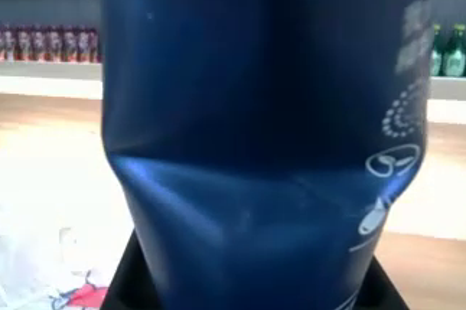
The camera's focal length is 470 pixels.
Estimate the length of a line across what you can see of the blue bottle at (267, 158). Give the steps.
Real size ≈ 3.7 cm
Opposite edges: (108, 158), (421, 158)
Size in pixels = 421 - 108 = 313 px
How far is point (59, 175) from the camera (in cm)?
45.7
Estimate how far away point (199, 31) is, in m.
0.05
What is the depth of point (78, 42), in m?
1.93
